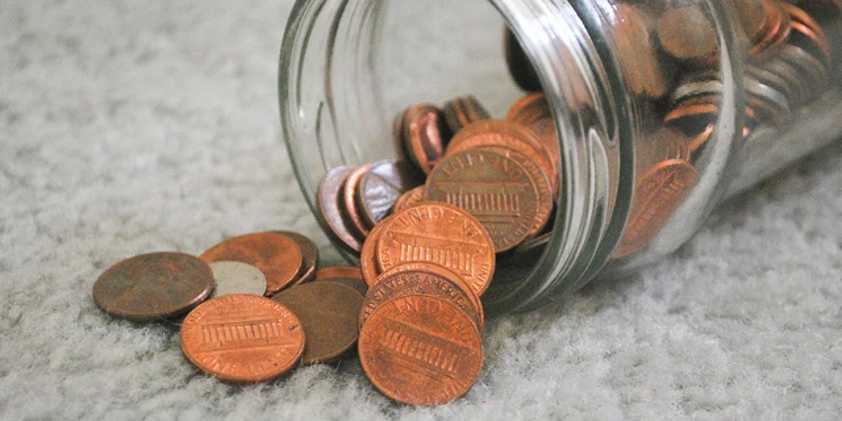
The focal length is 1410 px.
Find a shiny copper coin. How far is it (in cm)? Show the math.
Location: (421, 350)
Endpoints: (359, 337), (482, 363)
Apparent size = √((482 - 359)² + (363 - 337)²) = 126 px
Real size ≈ 1.9 cm
Distance from the camera = focal length × real size / apparent size = 1410 × 1.9 / 126 = 21.3 cm
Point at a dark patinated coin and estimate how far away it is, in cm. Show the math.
Location: (153, 286)
Endpoints: (94, 295), (212, 276)
Apparent size = √((212 - 94)² + (295 - 276)²) = 120 px
Real size ≈ 1.9 cm
Distance from the camera = focal length × real size / apparent size = 1410 × 1.9 / 120 = 22.3 cm
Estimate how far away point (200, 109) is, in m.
0.303
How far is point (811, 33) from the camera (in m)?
0.238
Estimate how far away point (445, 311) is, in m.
0.208
